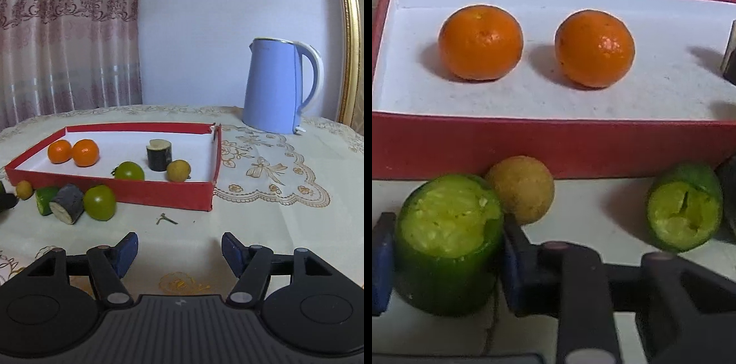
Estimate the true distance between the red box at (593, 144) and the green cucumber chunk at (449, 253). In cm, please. 8.7 centimeters
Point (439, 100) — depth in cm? 23.7 centimeters
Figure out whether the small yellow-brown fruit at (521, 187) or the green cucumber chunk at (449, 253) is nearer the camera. the green cucumber chunk
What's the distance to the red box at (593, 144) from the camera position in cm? 19.4 centimeters
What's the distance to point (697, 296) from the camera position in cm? 9.2 centimeters
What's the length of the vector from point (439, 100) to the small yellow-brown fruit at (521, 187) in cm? 8.8 centimeters
